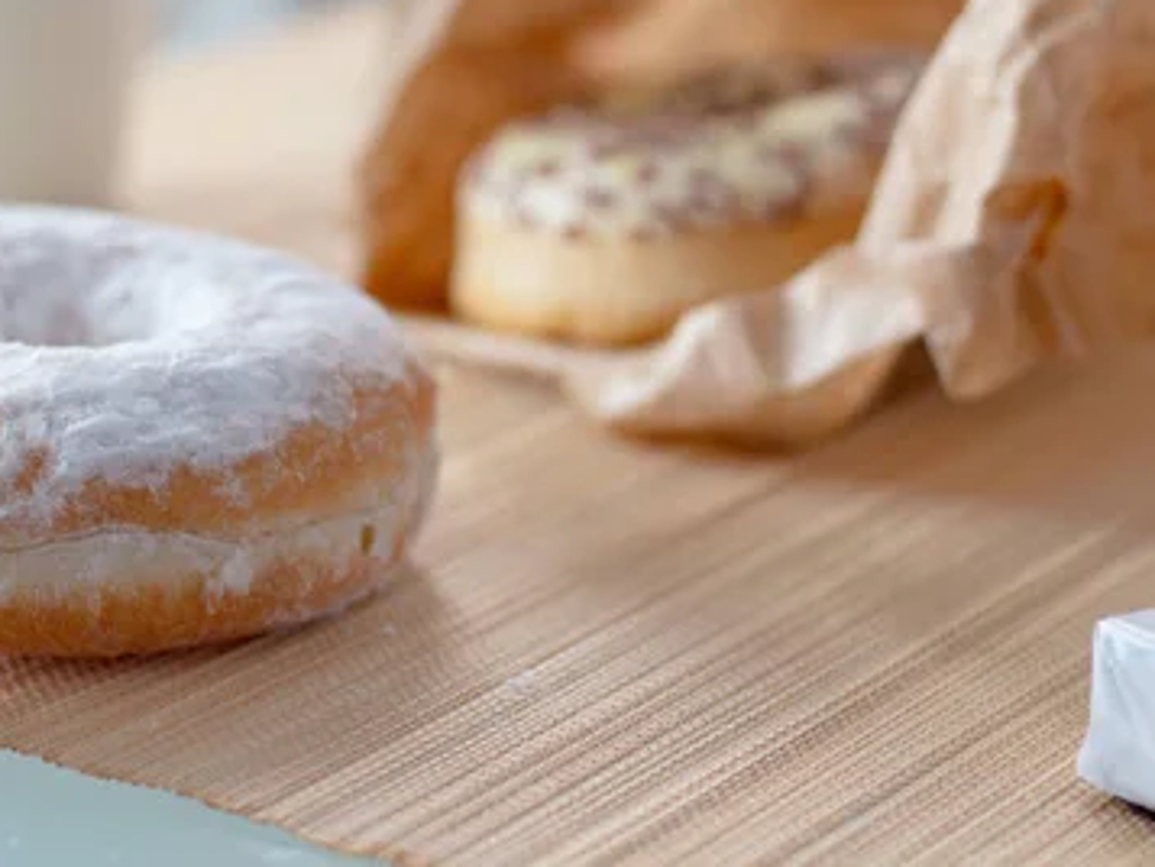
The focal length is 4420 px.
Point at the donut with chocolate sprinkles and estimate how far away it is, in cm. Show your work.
Location: (671, 195)
Edges: (451, 283), (917, 79)
Size in the image = √((917 - 451)² + (283 - 79)²) = 509 px
True size ≈ 7.6 cm
Depth = focal length · true size / size in the image = 4420 · 7.6 / 509 = 66.0 cm
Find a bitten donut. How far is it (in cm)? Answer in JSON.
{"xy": [8, 454], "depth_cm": 52.9}
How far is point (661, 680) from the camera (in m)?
0.543
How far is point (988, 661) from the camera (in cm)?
54.8
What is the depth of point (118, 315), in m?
0.582
